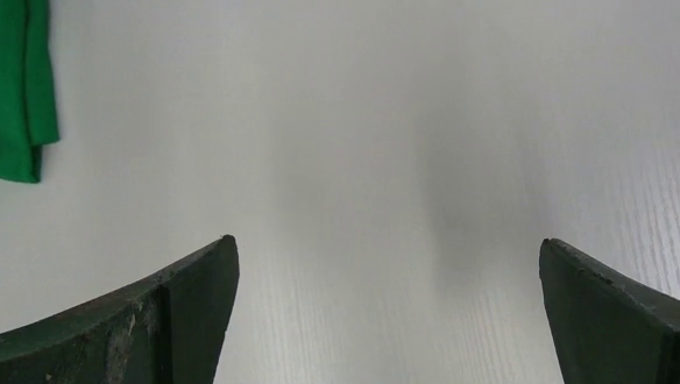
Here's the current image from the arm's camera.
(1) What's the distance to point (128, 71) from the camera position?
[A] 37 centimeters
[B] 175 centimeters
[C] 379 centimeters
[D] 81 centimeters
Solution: [A] 37 centimeters
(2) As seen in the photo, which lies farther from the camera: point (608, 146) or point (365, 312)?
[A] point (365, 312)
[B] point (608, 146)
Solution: [A] point (365, 312)
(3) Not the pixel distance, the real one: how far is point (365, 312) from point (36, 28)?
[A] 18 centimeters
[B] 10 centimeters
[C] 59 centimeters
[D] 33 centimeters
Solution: [D] 33 centimeters
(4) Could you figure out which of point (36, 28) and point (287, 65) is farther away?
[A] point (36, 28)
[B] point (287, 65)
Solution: [A] point (36, 28)
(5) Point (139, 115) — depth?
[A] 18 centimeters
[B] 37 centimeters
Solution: [B] 37 centimeters
